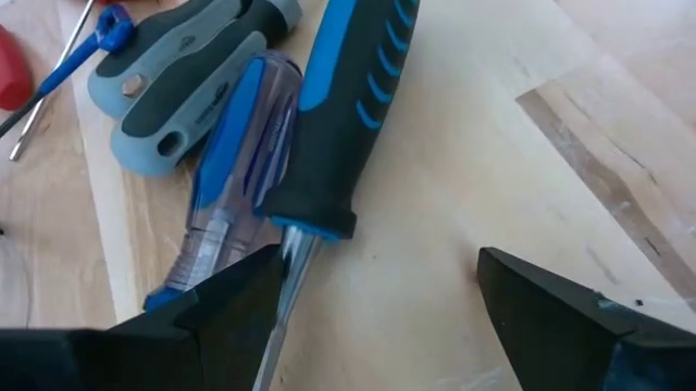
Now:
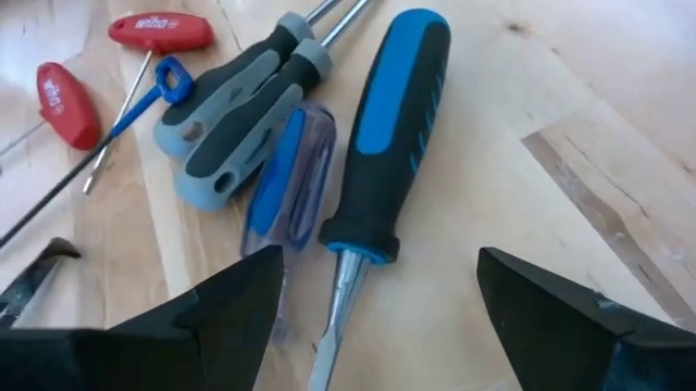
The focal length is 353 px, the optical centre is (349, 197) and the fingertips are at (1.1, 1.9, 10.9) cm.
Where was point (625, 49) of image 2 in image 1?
out of view
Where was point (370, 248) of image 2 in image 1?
[318, 225]
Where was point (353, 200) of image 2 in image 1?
[303, 167]
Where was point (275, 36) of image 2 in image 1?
out of view
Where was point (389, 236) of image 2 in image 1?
[343, 210]
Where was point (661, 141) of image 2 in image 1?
[673, 101]
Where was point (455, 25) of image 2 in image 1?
out of view
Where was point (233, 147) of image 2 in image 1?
[179, 102]
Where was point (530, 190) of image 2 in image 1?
[524, 156]
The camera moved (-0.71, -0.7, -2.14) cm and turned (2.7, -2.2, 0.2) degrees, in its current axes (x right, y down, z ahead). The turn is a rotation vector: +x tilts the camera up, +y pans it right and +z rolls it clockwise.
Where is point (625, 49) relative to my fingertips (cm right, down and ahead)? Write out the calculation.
Same point in image 1: out of view, so can't triangulate
Depth by eye ≈ 16.9 cm
Right of the camera ≈ 13.4 cm
Down from the camera ≈ -7.2 cm
Offset = (right, down, depth) - fingertips = (13.4, -7.2, 16.9) - (1.1, 1.9, 10.9) = (12.3, -9.1, 6.0) cm
Is that point where the fingertips would close? no
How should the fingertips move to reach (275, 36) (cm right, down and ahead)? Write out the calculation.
Same point in image 1: out of view, so can't triangulate
Depth by eye ≈ 18.8 cm
Right of the camera = (x - centre x) · depth / focal length = (275 - 349) · 18.8 / 353 = -3.9 cm
Down from the camera = (y - centre y) · depth / focal length = (36 - 197) · 18.8 / 353 = -8.6 cm
Offset = (right, down, depth) - fingertips = (-3.9, -8.6, 18.8) - (1.1, 1.9, 10.9) = (-5.0, -10.5, 7.9) cm
Is that point where the fingertips would close? no
